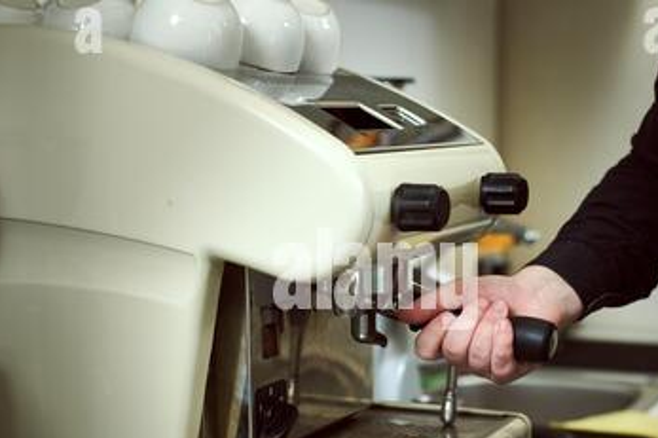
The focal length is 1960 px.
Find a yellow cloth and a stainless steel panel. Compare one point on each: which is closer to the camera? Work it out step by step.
Yellow cloth: at (626, 425), depth ≈ 275.0 cm
Stainless steel panel: at (363, 103), depth ≈ 201.2 cm
Depths: 201.2 < 275.0
Closer to the camera: stainless steel panel
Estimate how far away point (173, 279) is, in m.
1.89
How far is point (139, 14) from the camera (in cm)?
194.0
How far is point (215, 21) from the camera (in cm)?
193.0
